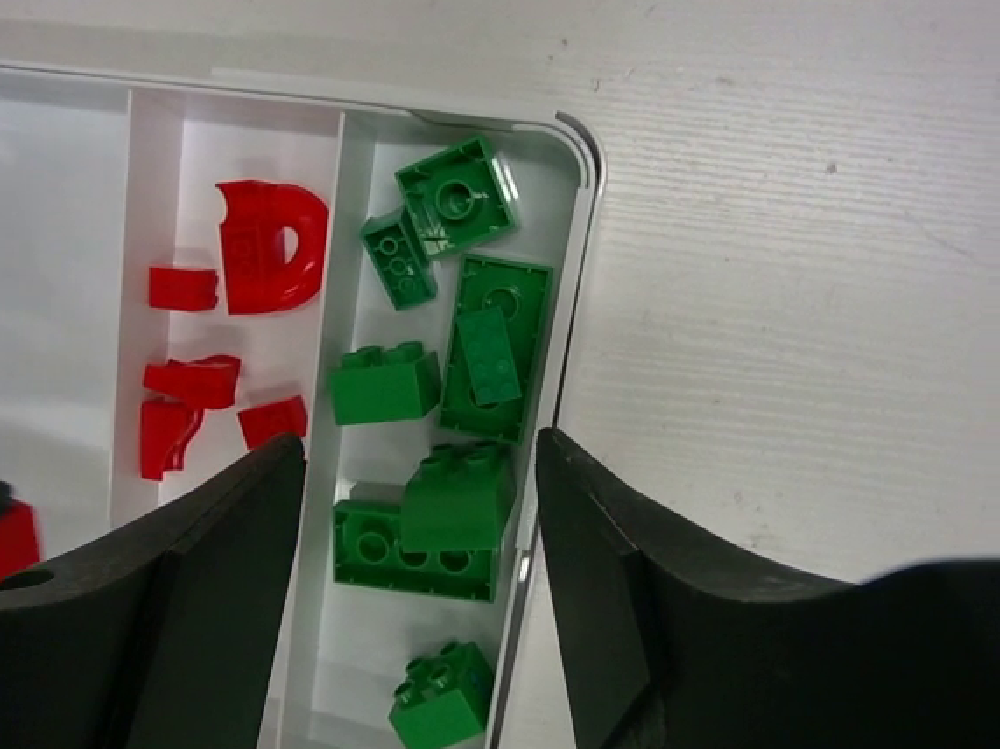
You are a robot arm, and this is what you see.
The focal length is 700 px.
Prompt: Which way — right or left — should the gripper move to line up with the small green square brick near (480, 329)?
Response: right

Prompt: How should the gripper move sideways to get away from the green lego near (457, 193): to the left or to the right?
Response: left

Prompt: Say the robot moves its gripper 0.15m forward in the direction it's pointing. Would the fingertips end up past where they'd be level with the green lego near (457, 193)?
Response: yes

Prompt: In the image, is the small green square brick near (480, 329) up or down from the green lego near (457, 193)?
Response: down

